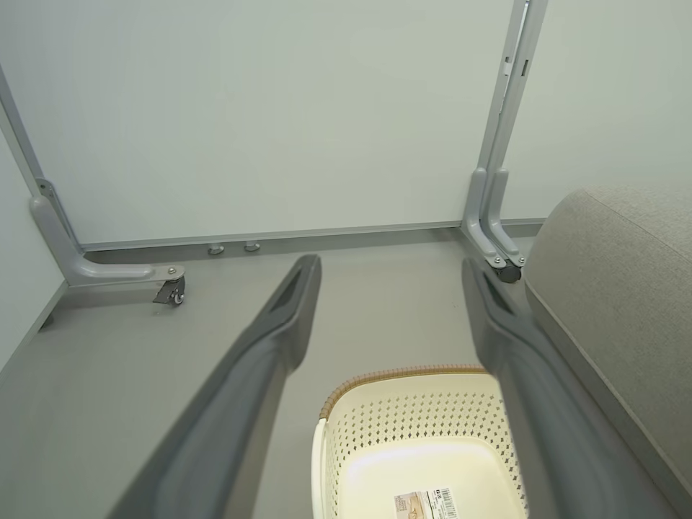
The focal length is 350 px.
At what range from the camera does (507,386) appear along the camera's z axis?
7.3 cm

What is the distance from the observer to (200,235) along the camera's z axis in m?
0.856

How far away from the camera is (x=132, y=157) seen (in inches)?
28.74

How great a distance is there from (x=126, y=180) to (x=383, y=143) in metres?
0.549

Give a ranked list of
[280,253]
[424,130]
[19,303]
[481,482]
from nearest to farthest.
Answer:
[481,482], [19,303], [424,130], [280,253]

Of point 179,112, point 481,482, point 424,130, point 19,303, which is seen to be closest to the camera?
point 481,482

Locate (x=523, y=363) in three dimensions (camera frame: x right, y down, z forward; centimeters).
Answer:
(3.6, 2.1, 6.9)

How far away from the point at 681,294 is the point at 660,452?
0.691 ft

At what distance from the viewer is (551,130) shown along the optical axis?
844 millimetres

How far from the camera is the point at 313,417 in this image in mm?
586

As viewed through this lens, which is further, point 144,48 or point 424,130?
point 424,130

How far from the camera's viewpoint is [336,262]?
3.024ft

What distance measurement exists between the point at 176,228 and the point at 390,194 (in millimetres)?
506

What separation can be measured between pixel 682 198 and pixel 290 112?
2.343 ft

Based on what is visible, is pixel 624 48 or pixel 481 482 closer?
pixel 481 482

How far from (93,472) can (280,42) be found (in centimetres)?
75.8

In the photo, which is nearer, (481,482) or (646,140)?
(481,482)

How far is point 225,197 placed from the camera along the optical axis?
2.669 feet

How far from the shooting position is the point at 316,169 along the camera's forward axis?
810 mm

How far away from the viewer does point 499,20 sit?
26.99 inches

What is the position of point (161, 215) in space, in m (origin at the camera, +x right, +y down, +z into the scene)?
(-0.405, -0.097, 0.812)

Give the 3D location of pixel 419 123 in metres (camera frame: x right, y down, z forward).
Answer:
(0.171, -0.312, 0.788)

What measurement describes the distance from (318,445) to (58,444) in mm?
448
